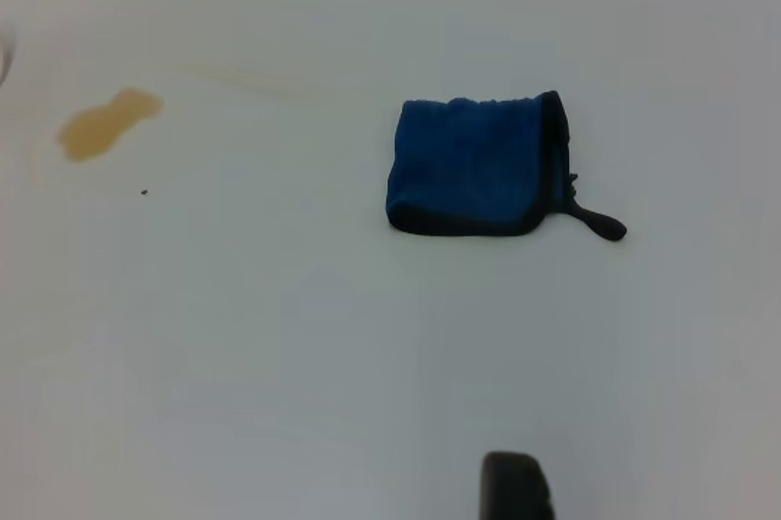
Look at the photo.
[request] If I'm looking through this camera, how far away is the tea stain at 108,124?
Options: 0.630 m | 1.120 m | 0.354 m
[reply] 0.630 m
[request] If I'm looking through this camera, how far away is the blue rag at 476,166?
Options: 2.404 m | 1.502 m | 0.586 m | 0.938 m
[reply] 0.586 m
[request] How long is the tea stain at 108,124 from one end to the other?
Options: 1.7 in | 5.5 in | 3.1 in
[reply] 3.1 in
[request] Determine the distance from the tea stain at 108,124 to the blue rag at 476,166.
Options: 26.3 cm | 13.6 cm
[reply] 26.3 cm
